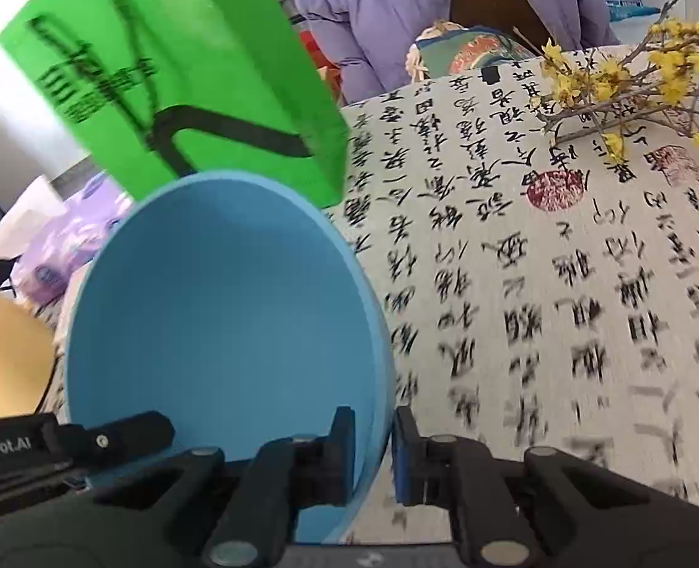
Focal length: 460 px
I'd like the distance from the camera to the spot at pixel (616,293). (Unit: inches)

Its depth is about 8.8 in.

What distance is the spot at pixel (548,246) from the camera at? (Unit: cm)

25.9 cm from the camera.

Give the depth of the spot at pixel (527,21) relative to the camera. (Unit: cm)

Roughly 72.7 cm.

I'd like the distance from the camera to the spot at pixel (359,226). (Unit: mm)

Looks like 332 mm.

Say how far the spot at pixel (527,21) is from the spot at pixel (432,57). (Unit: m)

The distance is about 0.254 m.

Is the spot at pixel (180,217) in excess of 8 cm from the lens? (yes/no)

Yes

